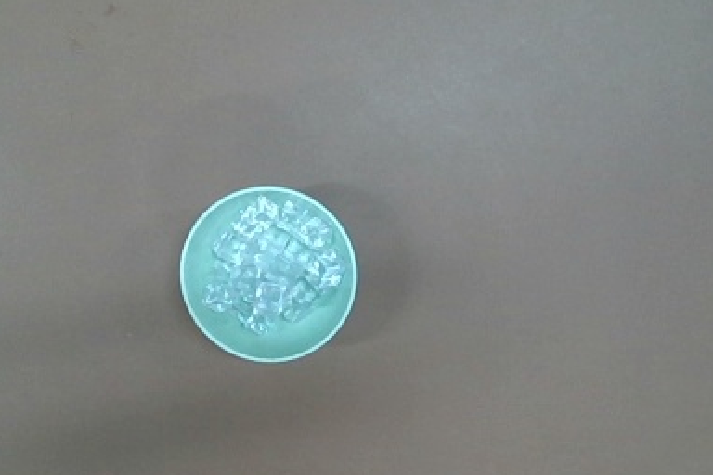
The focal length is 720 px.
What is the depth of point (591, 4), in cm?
55.0
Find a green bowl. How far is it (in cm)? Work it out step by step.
Pixel: (292, 340)
Opposite edges: (181, 273), (357, 273)
Size in the image = 357 - 181 = 176 px
Physical size ~ 13.5 cm
Distance = focal length * physical size / size in the image = 720 * 13.5 / 176 = 55.2 cm
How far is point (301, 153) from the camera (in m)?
0.576
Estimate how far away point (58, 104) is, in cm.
57.5
